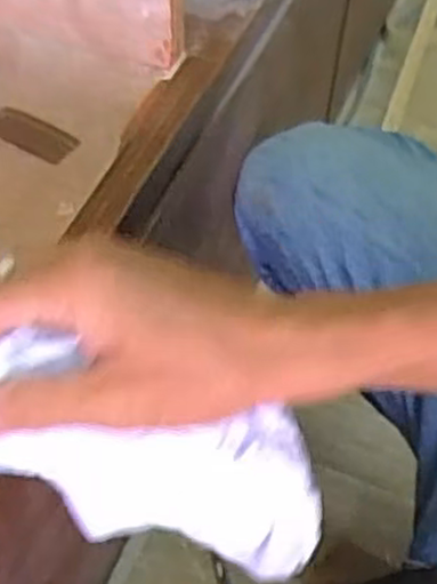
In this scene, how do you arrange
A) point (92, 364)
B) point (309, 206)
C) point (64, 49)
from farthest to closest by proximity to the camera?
point (309, 206)
point (64, 49)
point (92, 364)

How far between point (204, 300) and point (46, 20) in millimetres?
274

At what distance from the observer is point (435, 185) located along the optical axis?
0.57 metres

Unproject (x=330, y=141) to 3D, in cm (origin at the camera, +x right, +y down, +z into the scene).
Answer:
(7.9, -10.6, 60.9)

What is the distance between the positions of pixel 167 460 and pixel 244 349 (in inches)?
2.77

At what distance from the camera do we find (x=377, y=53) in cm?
119.6

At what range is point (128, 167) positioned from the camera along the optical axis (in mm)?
452

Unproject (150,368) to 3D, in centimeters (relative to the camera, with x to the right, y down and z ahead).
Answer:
(-2.5, 2.8, 30.3)

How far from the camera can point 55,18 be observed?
1.670ft

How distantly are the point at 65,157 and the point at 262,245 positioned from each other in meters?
0.20

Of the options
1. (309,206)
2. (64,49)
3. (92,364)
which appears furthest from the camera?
(309,206)

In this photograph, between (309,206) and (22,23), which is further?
(309,206)

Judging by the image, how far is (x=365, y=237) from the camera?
55.4 centimetres

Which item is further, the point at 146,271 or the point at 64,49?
the point at 64,49

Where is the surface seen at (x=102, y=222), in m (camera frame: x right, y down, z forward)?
(-0.060, -0.035, 0.433)

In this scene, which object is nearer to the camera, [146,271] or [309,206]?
[146,271]

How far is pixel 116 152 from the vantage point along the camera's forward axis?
46.6 cm

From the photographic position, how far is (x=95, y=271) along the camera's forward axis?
0.30 m

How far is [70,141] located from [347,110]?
754 millimetres

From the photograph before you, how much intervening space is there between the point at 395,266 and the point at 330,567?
1.020 feet

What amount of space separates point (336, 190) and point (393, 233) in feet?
0.17

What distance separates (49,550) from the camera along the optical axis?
1.581 ft

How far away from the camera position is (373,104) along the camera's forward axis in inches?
46.23
